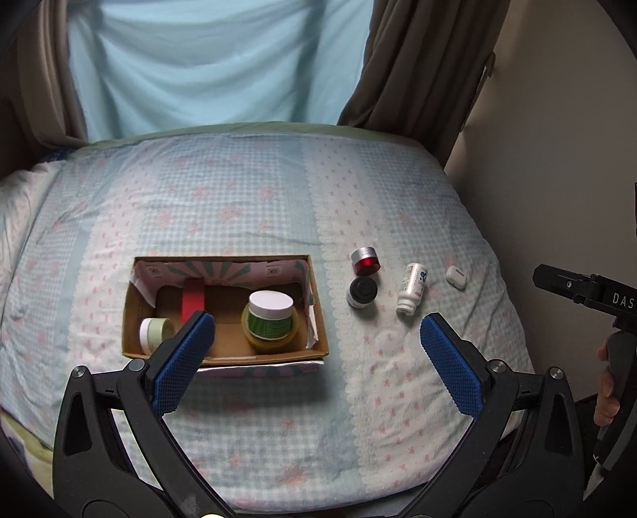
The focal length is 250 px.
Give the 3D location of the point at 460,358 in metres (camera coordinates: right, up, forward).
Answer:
(0.052, -0.042, 0.072)

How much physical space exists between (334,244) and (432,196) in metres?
0.376

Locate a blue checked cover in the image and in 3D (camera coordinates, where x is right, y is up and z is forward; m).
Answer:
(279,207), at (-0.092, 0.087, 0.567)

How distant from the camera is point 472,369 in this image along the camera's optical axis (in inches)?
2.55

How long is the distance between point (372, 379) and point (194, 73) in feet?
3.737

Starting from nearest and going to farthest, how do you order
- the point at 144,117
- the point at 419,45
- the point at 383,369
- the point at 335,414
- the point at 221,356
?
the point at 335,414 < the point at 221,356 < the point at 383,369 < the point at 419,45 < the point at 144,117

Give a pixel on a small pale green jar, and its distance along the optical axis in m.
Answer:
(153,333), 0.304 m

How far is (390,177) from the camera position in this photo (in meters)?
0.699

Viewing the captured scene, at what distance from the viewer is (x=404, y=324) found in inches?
18.11

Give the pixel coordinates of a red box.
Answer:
[192, 303]

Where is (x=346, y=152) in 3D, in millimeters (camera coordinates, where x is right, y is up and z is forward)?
(89, 289, 728)

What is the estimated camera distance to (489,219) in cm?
75.5

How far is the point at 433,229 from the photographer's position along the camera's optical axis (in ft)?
1.992

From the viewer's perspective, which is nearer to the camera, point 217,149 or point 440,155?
point 217,149

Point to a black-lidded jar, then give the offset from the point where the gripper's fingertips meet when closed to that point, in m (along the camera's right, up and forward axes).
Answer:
[361,293], offset (0.079, -0.054, 0.308)

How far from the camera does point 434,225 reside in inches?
24.23

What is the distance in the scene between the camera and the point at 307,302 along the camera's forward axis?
41.4 centimetres

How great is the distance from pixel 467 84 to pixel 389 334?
35.86 inches

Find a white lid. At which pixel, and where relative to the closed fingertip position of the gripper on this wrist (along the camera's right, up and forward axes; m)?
[271, 315], offset (-0.068, -0.068, 0.212)

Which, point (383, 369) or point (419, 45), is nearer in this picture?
point (383, 369)

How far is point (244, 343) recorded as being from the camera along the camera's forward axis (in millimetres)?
391

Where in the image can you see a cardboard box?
[315,295]

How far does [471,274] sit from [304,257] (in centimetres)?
44.4
